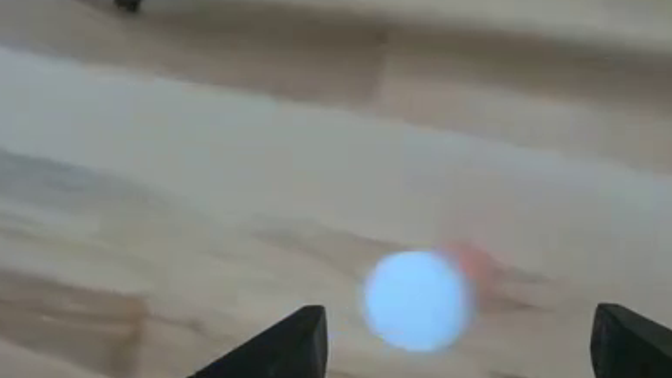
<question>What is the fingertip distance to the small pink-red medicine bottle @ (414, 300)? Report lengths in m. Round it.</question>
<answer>0.04 m</answer>
